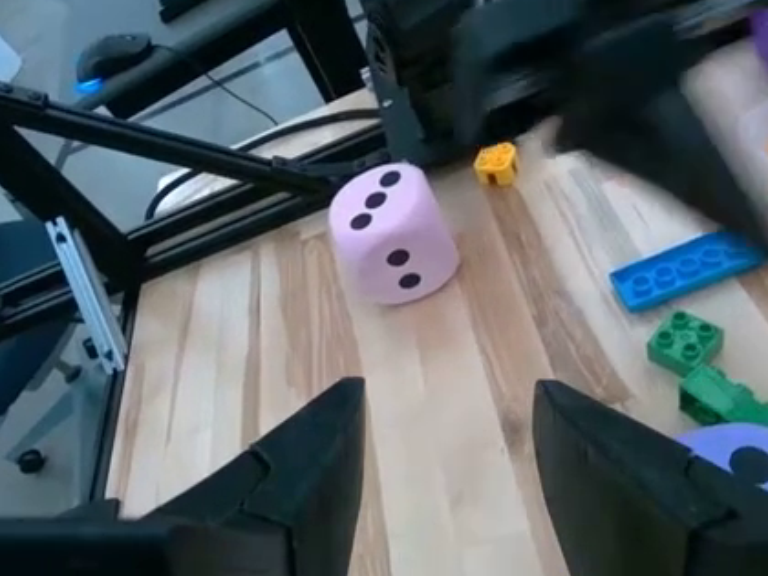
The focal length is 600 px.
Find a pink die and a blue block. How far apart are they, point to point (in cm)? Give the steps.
Pink die: pixel (388, 227), depth ~ 41.9 cm
Blue block: pixel (714, 258), depth ~ 38.9 cm
Difference in the image plane ~ 21.6 cm
Depth difference = 41.9 - 38.9 = 3.0 cm
Distance = sqrt(difference in the image plane**2 + depth difference**2) = sqrt(21.6**2 + 3.0**2) = 21.8 cm
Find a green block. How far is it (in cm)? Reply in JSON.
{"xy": [684, 342], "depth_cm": 35.2}
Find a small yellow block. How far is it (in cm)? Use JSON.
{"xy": [494, 167], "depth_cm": 50.8}
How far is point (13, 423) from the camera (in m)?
1.750
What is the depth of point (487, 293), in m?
0.453
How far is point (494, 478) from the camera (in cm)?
36.8
